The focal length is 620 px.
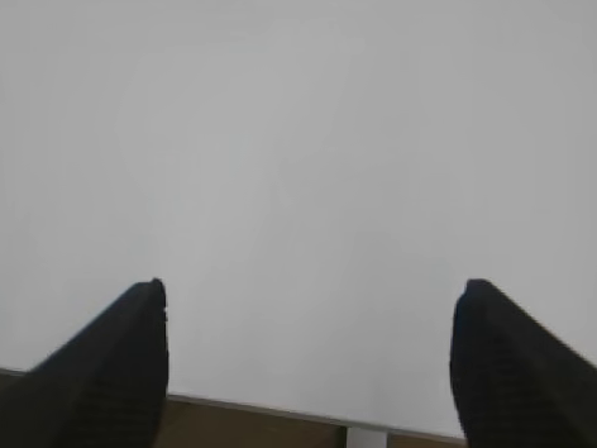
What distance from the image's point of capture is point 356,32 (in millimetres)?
432

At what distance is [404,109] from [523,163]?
3.26 inches

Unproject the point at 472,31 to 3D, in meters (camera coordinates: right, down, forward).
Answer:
(0.126, -0.139, 0.437)

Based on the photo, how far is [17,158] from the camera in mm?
376

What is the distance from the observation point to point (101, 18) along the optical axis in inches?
16.84

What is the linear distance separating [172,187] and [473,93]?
20.9cm

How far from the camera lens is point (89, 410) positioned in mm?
83

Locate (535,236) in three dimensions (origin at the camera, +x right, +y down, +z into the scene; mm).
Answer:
(140, 7, 367)

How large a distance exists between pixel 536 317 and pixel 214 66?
0.254 m

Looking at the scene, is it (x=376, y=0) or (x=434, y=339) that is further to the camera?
(x=376, y=0)

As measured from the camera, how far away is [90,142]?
0.383m

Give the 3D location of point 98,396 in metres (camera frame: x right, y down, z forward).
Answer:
(-0.027, 0.023, 0.086)

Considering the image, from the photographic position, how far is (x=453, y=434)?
1.045 ft

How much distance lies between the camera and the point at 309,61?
1.374ft

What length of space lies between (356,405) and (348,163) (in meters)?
0.142

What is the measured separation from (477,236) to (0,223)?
0.273 metres

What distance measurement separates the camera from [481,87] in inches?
16.33

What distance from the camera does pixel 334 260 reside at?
1.167 ft
